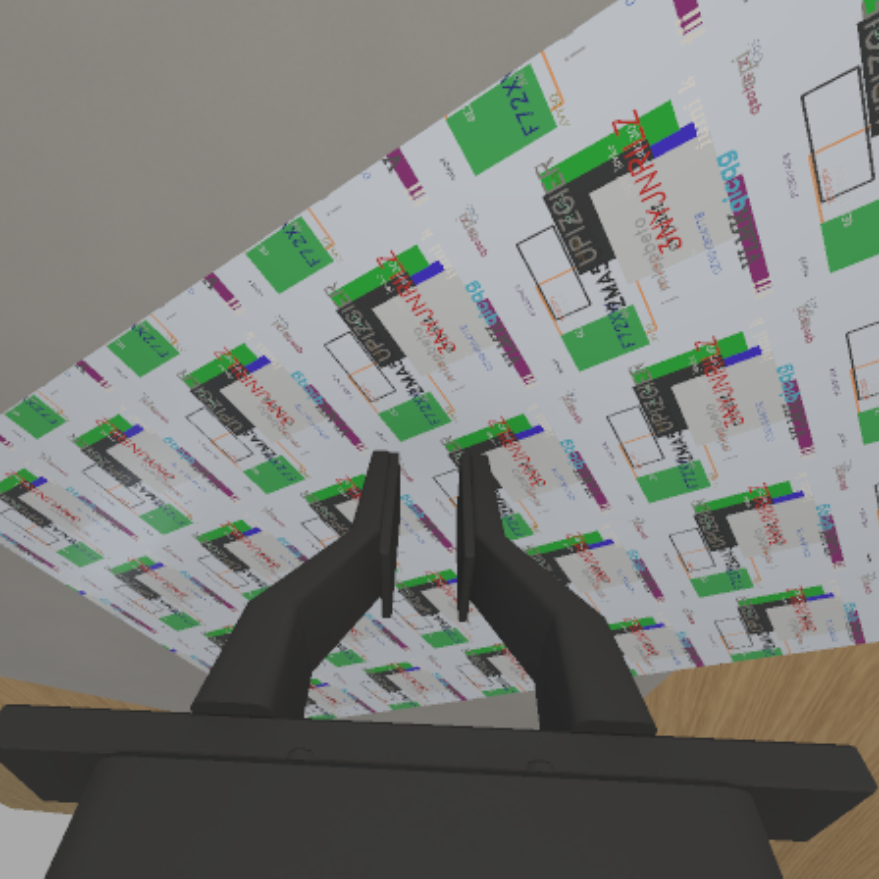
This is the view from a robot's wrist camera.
Q1. Tell me if the tool tip is pointed at the sheet of paper at <589, 324> with no more than 2.9 centimeters of miss. (Y/N)
A1. N

Q2. Tell me the sideways offset of the spot at pixel <220, 173> relative to the end effector. In centimeters, please. Use a full sentence.
A2. The lateral offset of the spot at pixel <220, 173> from the gripper fingertips is 4.3 centimeters to the left.

Q3. Please estimate how far the spot at pixel <220, 173> lies ahead of the gripper tips along its pointing axis. In centimeters, please. Use a full sentence.
A3. Along where the gripper points, the separation between its tips and the spot at pixel <220, 173> is 1.6 centimeters.

Q4. How much further along its pointing direction must the tool tip go to reach the level of the sheet of paper at <589, 324> (centimeters)? Use a full sentence.
A4. Depth-wise, along the approach, the sheet of paper at <589, 324> lies in front of the fingers by 1.1 centimeters.

Q5. Report the depth value at the spot at pixel <283, 495>. In centimeters, please. Use a full sentence.
A5. Relative to the camera, the spot at pixel <283, 495> sits at a depth of 16.8 centimeters.

Q6. Is the spot at pixel <283, 495> left or right of the robot hand? Use a full sentence.
A6. To grasp the spot at pixel <283, 495>, the jaws have to slide left.

